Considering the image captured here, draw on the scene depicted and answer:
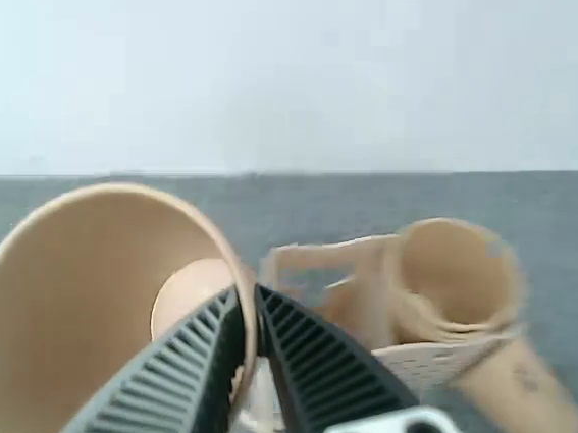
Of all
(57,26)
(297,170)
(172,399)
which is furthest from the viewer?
(297,170)

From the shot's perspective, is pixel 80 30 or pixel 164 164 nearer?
pixel 80 30

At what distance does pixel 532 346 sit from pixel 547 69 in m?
0.261

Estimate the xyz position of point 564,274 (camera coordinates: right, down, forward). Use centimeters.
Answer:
(28.0, 5.9, 46.9)

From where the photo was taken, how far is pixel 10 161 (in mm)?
513

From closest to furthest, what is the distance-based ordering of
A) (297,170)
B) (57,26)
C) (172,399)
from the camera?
(172,399), (57,26), (297,170)

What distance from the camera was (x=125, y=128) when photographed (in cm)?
48.7

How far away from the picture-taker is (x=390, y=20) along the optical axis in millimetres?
397

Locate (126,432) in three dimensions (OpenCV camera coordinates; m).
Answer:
(-0.028, 0.037, 0.079)

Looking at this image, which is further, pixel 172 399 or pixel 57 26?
pixel 57 26

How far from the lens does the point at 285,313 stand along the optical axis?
0.119 m

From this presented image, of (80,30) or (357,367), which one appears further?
(80,30)

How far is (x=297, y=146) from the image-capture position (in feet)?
1.696

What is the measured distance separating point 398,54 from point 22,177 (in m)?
0.408

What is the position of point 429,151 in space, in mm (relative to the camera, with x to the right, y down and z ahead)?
(161, -75, 531)

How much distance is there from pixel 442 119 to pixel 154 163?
0.323 metres

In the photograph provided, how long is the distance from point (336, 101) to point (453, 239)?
21.7 centimetres

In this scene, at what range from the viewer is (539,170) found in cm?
55.6

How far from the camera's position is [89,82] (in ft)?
1.437

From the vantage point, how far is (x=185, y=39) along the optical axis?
40.6 centimetres

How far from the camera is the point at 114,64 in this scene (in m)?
0.424

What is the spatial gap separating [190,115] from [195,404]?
0.423 m

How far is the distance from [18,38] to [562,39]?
1.565ft
